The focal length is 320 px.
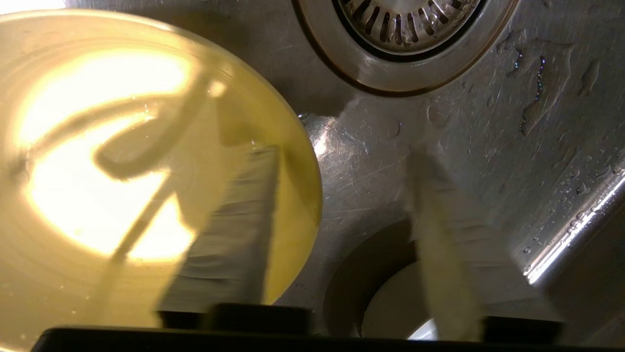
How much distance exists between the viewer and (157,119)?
133 mm

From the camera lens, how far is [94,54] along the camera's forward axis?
11.4cm

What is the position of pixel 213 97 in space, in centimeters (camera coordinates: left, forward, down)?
(4.3, 13.3, -3.4)

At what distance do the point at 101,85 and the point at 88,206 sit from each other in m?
0.06

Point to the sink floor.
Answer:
(537, 88)

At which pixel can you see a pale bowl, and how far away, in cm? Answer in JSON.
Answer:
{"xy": [396, 308], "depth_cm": 20.5}

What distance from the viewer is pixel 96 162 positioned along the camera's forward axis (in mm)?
136

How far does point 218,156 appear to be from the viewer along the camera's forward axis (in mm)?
146

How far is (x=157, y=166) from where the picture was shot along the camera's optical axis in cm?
14.1

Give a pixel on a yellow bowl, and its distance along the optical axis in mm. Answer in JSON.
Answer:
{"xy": [122, 171], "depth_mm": 139}

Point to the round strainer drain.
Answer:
(405, 33)

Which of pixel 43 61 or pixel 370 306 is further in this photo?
pixel 370 306

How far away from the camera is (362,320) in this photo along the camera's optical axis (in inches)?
8.93

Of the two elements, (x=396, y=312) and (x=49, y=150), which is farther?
(x=396, y=312)

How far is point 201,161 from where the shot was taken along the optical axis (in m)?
0.14

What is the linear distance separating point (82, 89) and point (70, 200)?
5.5cm

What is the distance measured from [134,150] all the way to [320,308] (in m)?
0.16

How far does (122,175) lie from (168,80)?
0.161ft

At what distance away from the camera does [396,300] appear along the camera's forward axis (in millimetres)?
205

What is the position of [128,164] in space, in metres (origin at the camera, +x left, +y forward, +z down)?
(0.082, 0.138, -0.006)
